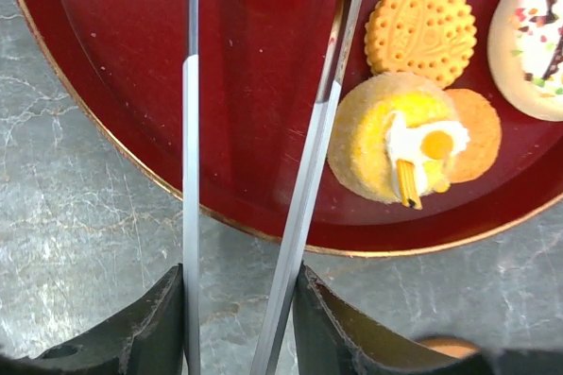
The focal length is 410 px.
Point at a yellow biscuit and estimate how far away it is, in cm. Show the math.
Pixel: (421, 30)
Opposite edges: (365, 43), (475, 43)
Apparent size = 475 - 365 = 110 px
Real size ≈ 4.8 cm
Distance from the camera = focal length × real size / apparent size = 410 × 4.8 / 110 = 17.9 cm
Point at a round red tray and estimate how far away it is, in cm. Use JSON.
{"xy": [112, 42], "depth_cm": 17.4}
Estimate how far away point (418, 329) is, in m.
0.210
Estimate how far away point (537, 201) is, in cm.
18.2
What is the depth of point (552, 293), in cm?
21.5
